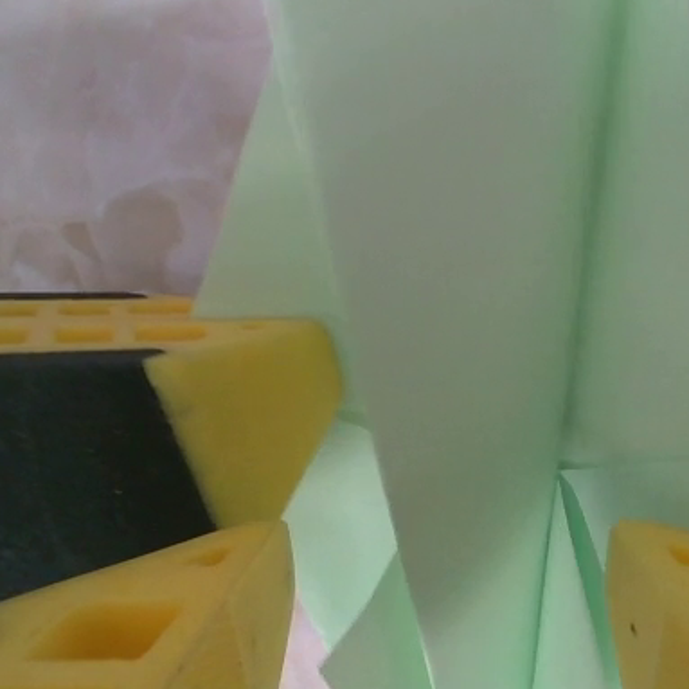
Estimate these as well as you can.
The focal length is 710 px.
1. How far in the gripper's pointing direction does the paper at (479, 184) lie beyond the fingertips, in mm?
About 35 millimetres.
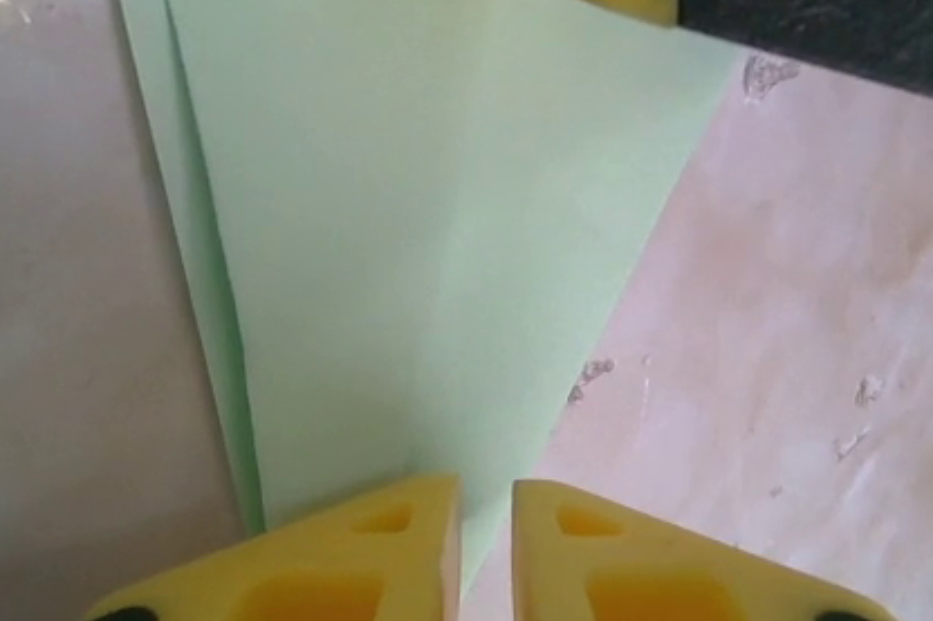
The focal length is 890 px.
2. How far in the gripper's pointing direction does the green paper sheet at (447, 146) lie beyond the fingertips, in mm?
About 18 millimetres.
